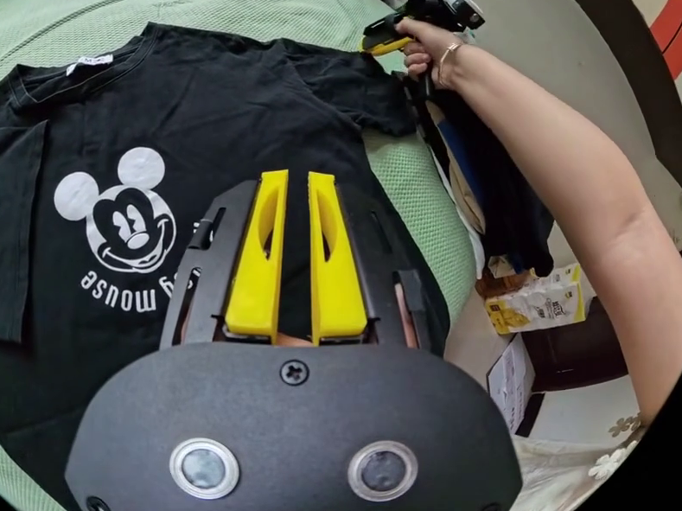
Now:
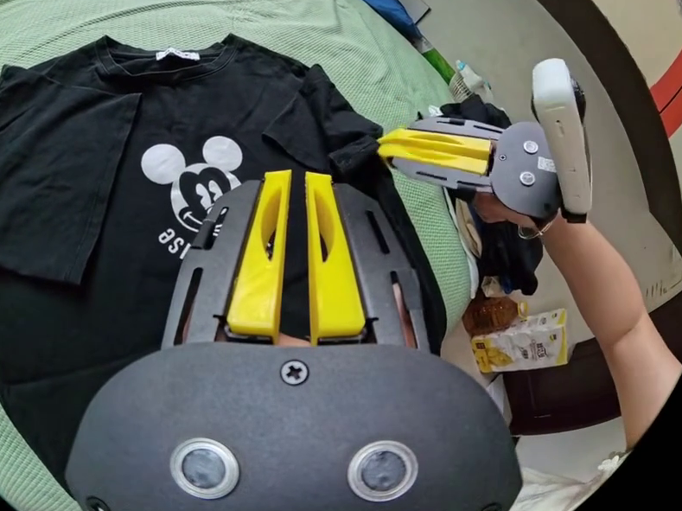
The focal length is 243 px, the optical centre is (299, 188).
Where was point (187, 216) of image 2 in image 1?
[106, 253]
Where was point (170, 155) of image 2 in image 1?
[82, 184]
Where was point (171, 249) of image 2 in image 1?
[95, 294]
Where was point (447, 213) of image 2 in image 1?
[440, 186]
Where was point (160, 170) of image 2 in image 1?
[72, 205]
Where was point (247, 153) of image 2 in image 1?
[170, 161]
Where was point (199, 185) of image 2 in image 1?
[116, 213]
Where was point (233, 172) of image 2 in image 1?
[155, 189]
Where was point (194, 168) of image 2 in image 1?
[108, 193]
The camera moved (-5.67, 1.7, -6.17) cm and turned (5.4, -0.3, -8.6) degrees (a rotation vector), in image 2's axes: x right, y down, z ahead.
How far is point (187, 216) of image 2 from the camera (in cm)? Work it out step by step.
In image 1: (106, 253)
Lens distortion: too large to triangulate
Depth ≈ 21.3 cm
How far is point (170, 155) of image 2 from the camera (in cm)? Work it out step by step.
In image 1: (82, 184)
Lens distortion: too large to triangulate
Depth ≈ 22.7 cm
